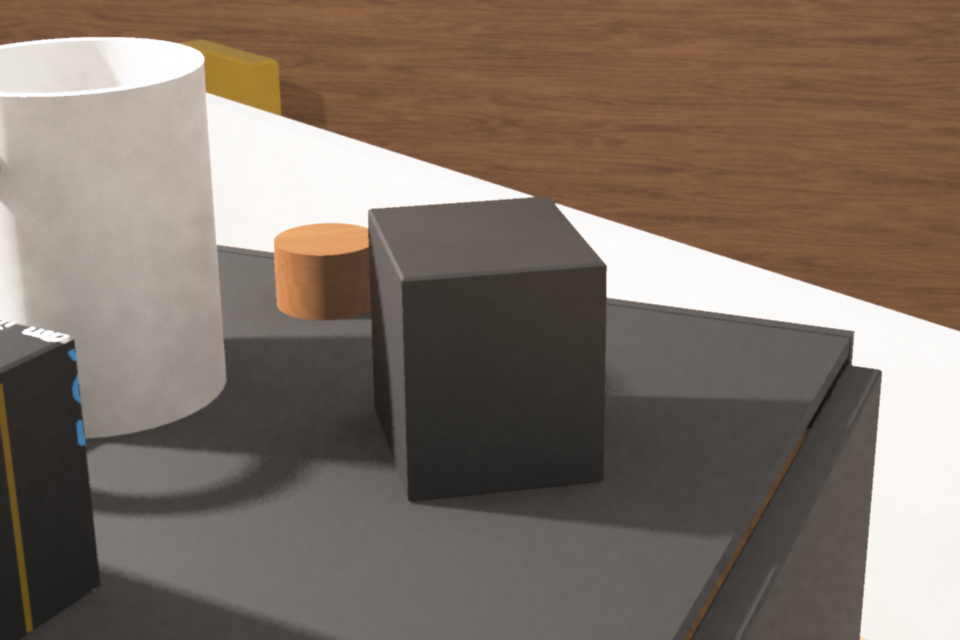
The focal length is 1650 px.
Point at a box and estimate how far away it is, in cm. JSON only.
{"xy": [487, 346], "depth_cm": 42.8}
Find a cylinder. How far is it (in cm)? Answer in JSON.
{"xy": [323, 271], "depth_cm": 55.9}
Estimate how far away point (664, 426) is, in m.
0.48
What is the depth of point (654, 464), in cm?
45.9
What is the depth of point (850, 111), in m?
2.47
